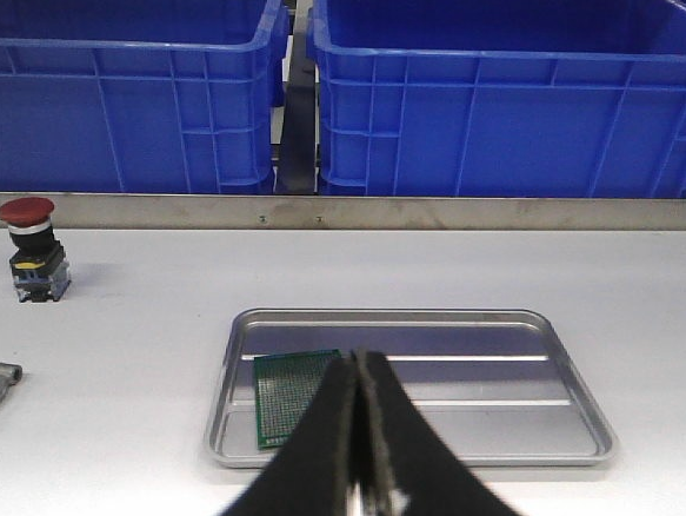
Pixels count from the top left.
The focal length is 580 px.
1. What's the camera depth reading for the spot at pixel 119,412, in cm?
36.4 centimeters from the camera.
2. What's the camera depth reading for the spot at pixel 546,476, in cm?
32.9 centimeters from the camera.
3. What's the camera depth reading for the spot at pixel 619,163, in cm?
57.3 centimeters from the camera.
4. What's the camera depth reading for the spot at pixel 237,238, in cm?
57.0 centimeters from the camera.
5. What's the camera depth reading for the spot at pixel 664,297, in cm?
49.5 centimeters from the camera.
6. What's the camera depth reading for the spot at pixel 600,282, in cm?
51.4 centimeters from the camera.
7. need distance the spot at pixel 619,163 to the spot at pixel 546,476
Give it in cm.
Estimated: 36.2 centimeters.
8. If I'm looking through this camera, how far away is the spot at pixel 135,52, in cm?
I'd estimate 49.4 centimeters.
